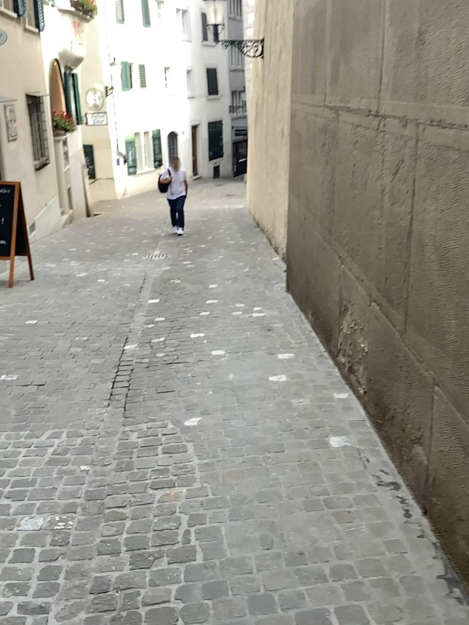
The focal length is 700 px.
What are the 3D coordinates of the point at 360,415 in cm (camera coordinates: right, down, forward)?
(67, 55, 372)

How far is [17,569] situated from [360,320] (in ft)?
6.86

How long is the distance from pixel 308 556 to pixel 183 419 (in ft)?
4.71

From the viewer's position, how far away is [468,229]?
2.14m

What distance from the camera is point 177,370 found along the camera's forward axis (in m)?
4.62

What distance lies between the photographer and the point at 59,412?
3.94 meters

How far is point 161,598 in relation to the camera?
233 cm

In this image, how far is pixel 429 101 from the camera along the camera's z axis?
2474 millimetres

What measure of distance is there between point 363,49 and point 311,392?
6.32 feet

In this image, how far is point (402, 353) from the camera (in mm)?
2953

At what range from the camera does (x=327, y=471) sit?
3118mm

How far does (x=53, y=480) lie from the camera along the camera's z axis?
3154mm

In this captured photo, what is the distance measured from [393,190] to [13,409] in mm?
2428

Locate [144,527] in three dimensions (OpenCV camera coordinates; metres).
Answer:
(-0.35, 0.83, 2.77)

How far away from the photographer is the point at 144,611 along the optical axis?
2.27 m

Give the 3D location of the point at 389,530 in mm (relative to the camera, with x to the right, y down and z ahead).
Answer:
(579, 809, 2623)
